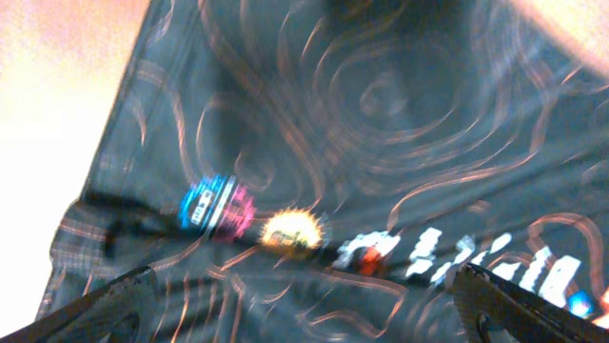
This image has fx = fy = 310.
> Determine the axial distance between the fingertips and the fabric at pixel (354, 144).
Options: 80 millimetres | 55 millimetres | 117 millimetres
117 millimetres
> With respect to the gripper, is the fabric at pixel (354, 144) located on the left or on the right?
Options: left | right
right
